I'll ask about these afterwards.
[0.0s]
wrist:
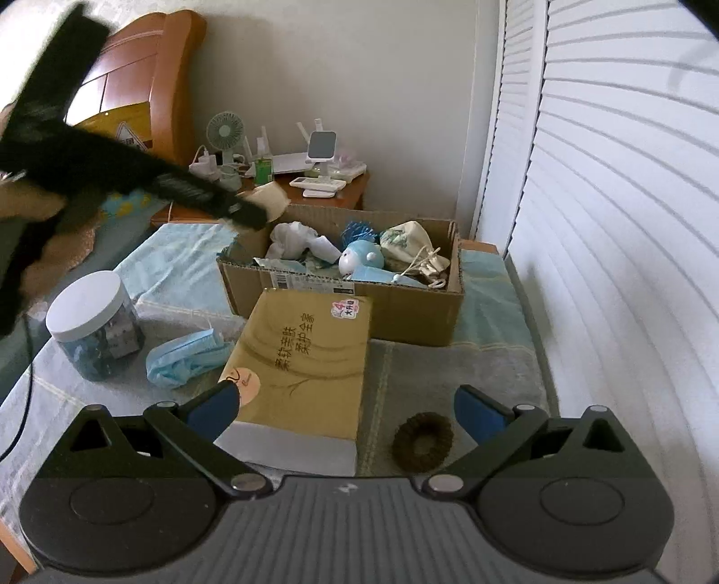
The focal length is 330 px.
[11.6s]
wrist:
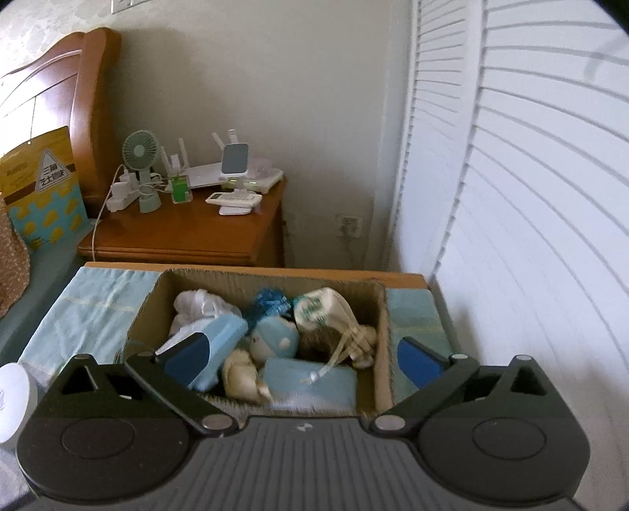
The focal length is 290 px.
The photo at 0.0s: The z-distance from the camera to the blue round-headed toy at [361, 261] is 34.2 centimeters.
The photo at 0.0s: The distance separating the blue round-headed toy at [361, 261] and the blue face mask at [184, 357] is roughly 19.6 centimeters.
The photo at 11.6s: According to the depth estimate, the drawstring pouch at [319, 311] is 26.1 centimeters from the camera.
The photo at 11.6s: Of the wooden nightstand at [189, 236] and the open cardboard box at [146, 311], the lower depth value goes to the open cardboard box.
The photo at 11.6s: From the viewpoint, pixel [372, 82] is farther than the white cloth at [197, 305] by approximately 38.4 centimeters.
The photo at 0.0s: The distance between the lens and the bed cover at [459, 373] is 27.8 centimeters.
